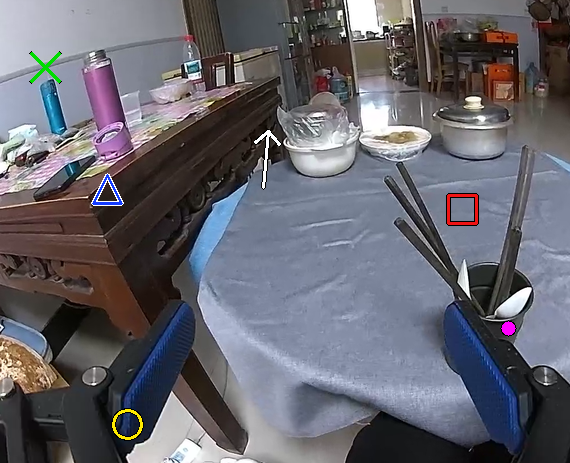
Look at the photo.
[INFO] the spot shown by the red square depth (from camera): 22.7 inches
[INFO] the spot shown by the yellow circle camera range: 2.9 inches
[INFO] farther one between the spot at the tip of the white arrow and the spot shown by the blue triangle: the spot at the tip of the white arrow
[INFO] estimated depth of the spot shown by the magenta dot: 9.9 inches
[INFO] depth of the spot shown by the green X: 47.0 inches
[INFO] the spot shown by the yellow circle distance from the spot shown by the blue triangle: 17.0 inches
